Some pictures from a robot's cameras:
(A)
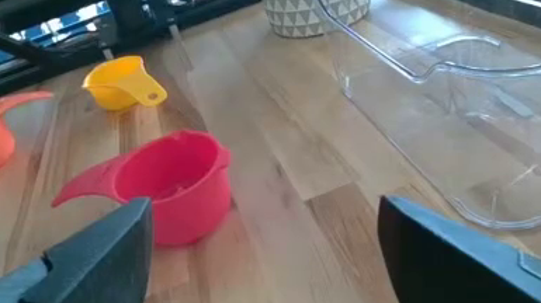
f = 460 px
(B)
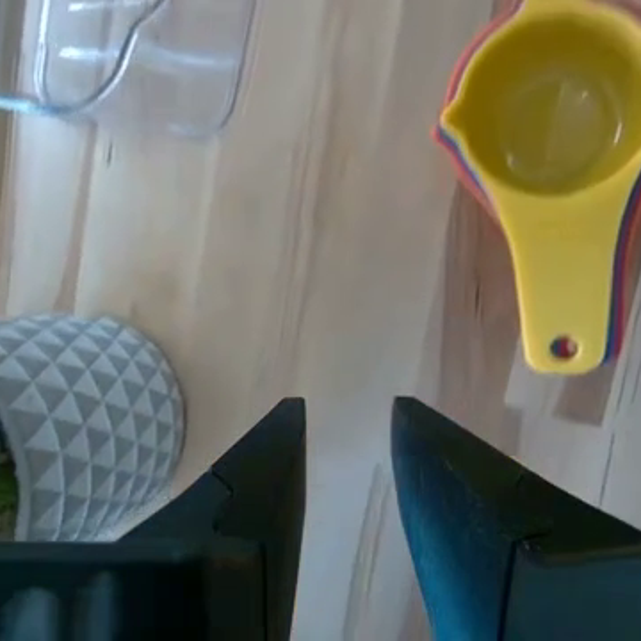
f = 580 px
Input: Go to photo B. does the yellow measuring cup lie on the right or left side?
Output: right
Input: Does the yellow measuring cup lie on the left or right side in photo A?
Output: left
